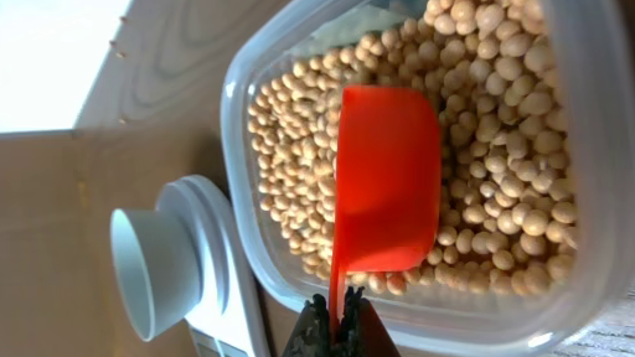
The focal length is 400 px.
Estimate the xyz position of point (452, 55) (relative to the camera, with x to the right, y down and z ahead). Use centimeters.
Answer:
(4.1, -3.8, 12.3)

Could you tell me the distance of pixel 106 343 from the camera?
1021mm

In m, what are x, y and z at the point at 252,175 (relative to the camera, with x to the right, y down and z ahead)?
(-0.031, -0.001, 0.196)

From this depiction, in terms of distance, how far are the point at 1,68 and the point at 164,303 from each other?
541mm

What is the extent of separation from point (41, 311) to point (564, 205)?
115.8 cm

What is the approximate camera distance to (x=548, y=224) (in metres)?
0.106

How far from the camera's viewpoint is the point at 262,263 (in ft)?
0.619

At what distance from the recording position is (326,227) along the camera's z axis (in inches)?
6.73

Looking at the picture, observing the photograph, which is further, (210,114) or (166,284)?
(210,114)

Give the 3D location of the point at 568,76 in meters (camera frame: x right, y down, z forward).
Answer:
(0.054, -0.022, 0.086)

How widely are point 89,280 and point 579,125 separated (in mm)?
1160

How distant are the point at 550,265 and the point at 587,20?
2.34 inches

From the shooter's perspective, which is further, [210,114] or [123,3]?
[123,3]

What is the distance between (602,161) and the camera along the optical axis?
78 mm

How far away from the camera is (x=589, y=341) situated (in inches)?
5.80

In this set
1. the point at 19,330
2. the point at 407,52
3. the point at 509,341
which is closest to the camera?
the point at 509,341

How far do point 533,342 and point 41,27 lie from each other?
0.646 m

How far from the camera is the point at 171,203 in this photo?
1.246 ft

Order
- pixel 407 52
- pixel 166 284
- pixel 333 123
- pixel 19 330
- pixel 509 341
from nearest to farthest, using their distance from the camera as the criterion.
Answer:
pixel 509 341 → pixel 407 52 → pixel 333 123 → pixel 166 284 → pixel 19 330

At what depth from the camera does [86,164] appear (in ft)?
3.073

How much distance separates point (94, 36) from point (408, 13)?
58.7cm

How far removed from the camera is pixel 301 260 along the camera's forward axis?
0.606ft

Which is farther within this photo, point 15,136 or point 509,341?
point 15,136
